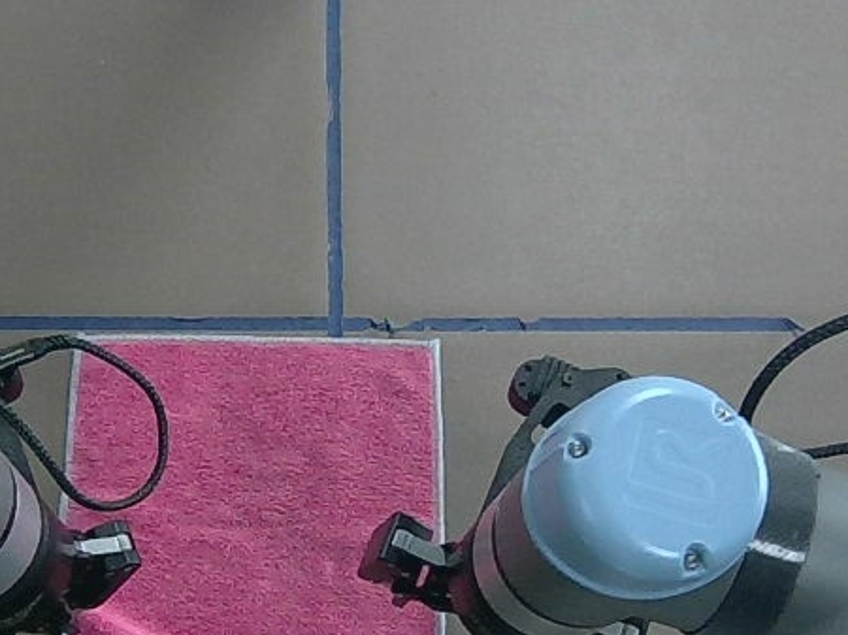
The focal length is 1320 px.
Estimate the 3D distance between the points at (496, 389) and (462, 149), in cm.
18.8
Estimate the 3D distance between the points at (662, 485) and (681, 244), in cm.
52.2
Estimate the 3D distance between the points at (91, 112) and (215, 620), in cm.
39.2
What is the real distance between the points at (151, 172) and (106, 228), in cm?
5.4
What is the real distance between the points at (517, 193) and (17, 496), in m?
0.494
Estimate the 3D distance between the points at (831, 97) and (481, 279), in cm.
30.6
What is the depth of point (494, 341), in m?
0.894
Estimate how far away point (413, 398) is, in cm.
87.6
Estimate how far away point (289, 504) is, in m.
0.846
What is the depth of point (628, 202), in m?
0.933
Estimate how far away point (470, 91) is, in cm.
97.2
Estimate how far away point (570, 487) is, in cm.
45.0
